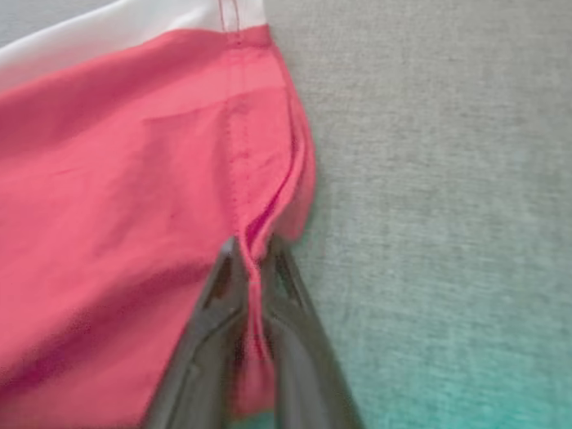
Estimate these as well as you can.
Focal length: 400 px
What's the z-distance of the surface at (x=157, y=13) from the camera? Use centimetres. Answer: Close to 13.9 centimetres.
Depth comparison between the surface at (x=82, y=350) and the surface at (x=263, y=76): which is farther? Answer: The surface at (x=263, y=76) is the more distant one.
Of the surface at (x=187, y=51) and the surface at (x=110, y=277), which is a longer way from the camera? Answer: The surface at (x=187, y=51) is more distant.
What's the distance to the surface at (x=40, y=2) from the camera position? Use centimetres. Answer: Approximately 23.7 centimetres.
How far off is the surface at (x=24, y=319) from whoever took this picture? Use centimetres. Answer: 8.4 centimetres or so.
